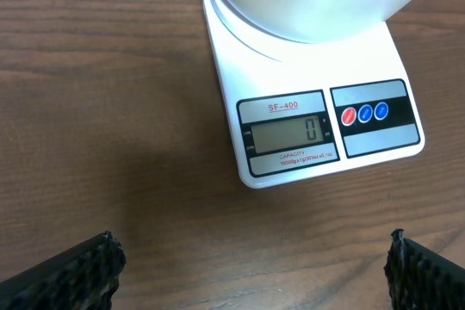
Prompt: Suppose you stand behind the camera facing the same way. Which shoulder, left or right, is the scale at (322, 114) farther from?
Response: left

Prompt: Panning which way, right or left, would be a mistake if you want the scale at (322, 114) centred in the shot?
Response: left

